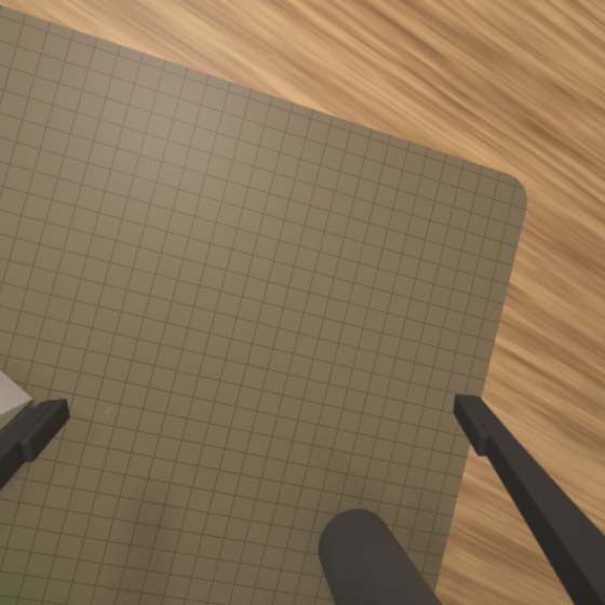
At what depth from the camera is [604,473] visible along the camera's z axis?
0.235m

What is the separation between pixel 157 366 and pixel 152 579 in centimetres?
9.3

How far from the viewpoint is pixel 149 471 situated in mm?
199

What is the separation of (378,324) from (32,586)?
0.608 ft

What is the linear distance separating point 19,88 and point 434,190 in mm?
187

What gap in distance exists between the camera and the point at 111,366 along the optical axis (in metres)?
0.196

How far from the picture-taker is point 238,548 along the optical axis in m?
0.205

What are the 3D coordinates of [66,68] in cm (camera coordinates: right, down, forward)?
(-10.0, -9.9, 19.3)

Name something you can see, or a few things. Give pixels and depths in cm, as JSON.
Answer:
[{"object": "cylinder", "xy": [370, 563], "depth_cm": 17.1}]

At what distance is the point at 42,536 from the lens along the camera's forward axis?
7.57 inches

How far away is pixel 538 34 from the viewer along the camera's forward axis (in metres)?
0.229

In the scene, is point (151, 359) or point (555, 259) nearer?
point (151, 359)

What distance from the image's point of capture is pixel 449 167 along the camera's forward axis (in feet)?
0.725

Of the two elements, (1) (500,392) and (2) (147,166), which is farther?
(1) (500,392)

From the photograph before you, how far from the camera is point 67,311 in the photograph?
19.4cm

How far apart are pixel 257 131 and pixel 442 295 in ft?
0.378

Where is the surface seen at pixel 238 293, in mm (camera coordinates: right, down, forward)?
(-29, -4, 205)
